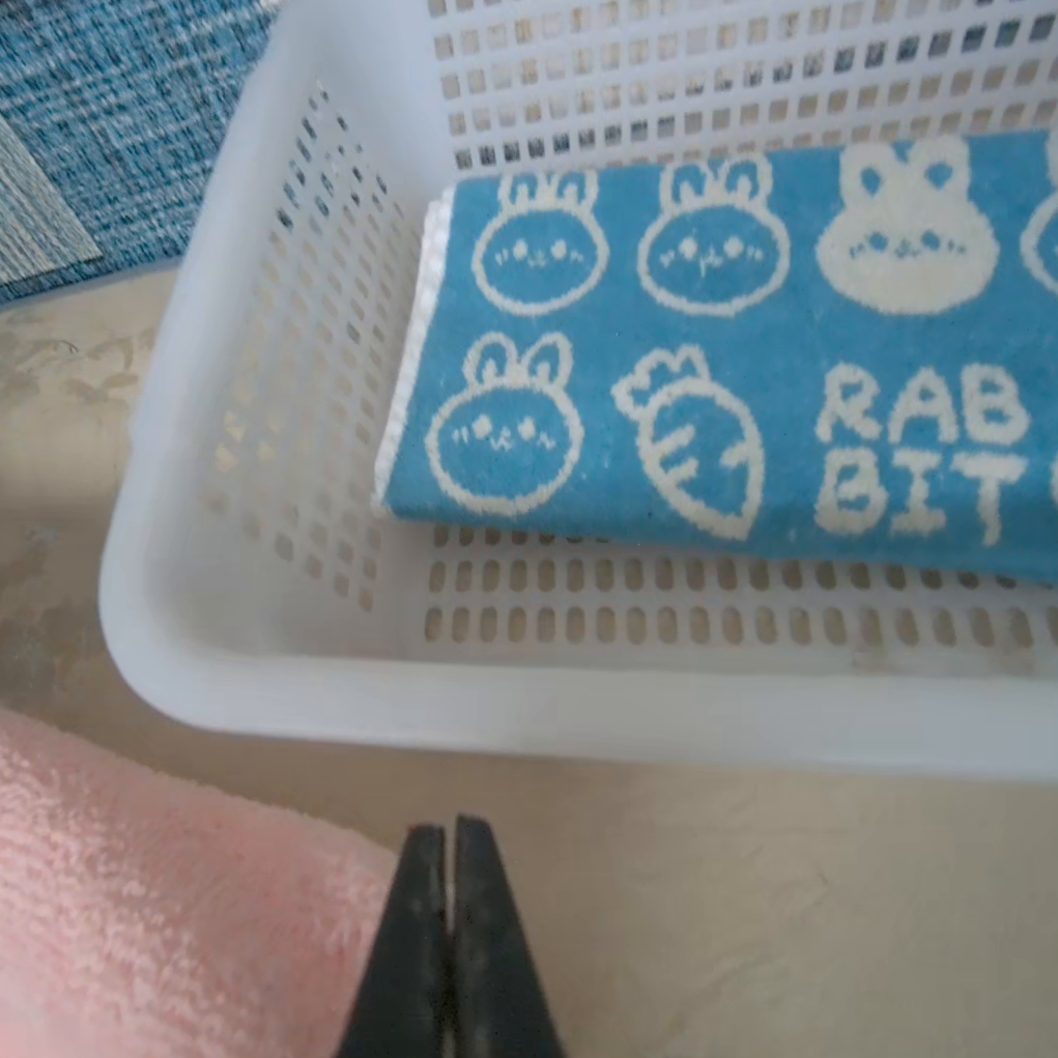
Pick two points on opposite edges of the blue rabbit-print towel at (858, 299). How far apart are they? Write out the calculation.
Real size: about 13.6 cm
Edges: (844, 150), (883, 559)
Apparent size = sqrt((883 - 844)^2 + (559 - 150)^2) = 411 px
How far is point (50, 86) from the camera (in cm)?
33.3
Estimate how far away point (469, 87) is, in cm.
28.4
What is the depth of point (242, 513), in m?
0.18
